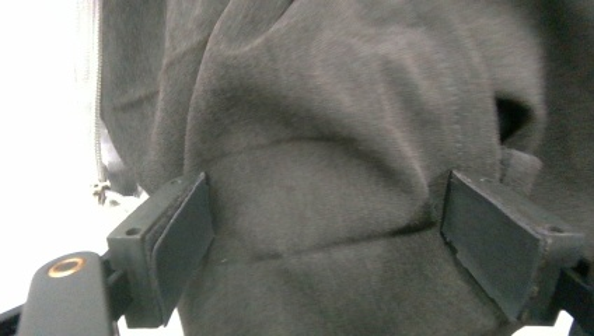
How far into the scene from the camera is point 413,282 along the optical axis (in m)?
0.093

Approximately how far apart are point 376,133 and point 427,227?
3.5cm

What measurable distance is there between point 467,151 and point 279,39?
0.223 ft

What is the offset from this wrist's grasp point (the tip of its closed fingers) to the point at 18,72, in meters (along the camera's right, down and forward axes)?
(-0.160, -0.058, 0.049)

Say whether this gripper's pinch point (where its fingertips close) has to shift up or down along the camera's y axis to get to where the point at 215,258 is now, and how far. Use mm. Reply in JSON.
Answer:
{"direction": "down", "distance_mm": 23}

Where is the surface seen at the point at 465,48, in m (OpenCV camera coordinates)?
(0.054, -0.038, 0.096)

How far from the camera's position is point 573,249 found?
61 millimetres

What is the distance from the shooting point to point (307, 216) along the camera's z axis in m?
0.094

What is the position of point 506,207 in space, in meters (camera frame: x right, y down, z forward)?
(0.051, 0.010, 0.073)

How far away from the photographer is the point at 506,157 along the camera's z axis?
99mm

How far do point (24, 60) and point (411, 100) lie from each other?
0.200m

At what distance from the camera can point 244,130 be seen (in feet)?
0.314

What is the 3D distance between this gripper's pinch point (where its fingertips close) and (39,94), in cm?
15.8

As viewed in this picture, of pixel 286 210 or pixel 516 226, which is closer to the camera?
pixel 516 226

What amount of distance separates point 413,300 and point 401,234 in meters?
0.020

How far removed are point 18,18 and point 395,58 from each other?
208 mm

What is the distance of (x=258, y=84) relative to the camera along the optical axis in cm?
9.0

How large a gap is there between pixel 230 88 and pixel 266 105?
12 mm

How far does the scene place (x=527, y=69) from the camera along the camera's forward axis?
101 millimetres

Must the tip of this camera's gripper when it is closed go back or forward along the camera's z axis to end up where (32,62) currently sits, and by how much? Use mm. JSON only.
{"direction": "forward", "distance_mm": 51}

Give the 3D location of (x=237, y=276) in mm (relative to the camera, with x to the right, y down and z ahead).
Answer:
(-18, 35, 96)

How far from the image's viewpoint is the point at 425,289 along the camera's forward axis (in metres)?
0.093

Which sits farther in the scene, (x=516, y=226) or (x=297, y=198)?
(x=297, y=198)

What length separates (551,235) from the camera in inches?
2.40
